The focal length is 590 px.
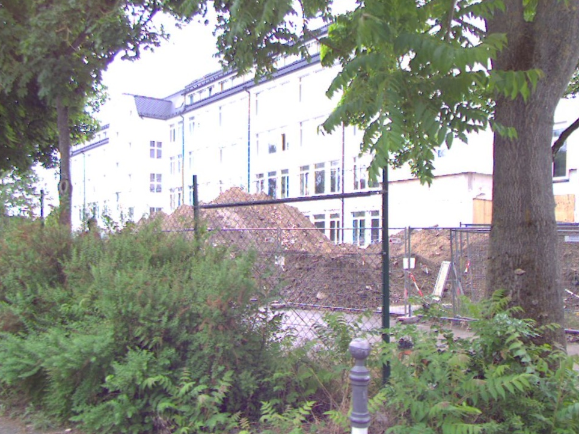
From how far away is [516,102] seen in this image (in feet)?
14.6

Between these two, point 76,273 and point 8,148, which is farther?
point 8,148

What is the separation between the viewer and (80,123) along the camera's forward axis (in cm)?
1744

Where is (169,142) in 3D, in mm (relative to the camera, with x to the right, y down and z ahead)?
(-14577, -8638, 71455)

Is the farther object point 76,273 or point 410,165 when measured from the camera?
point 76,273

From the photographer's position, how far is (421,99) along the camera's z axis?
12.0 feet

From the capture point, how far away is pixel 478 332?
4.22 m

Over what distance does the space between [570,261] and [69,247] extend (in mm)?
13274

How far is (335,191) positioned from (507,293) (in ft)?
4.90

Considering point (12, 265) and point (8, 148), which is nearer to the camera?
point (12, 265)

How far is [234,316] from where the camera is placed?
4.98 meters

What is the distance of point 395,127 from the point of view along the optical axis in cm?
385

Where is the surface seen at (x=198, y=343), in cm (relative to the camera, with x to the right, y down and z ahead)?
(-72, 95, 453)

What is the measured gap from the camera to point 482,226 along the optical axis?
451 cm

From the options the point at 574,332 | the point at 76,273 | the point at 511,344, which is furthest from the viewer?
the point at 574,332

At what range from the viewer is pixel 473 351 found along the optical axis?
4.15 meters

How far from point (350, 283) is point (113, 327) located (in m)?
11.8

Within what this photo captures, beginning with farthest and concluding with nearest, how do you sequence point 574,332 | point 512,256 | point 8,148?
1. point 8,148
2. point 574,332
3. point 512,256

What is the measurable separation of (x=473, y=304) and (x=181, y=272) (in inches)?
99.9

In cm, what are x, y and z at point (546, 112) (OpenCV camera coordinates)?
(189, -73, 465)

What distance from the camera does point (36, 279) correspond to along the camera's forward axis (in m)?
5.66

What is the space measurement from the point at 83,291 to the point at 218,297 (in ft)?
4.63

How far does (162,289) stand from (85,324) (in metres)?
0.72
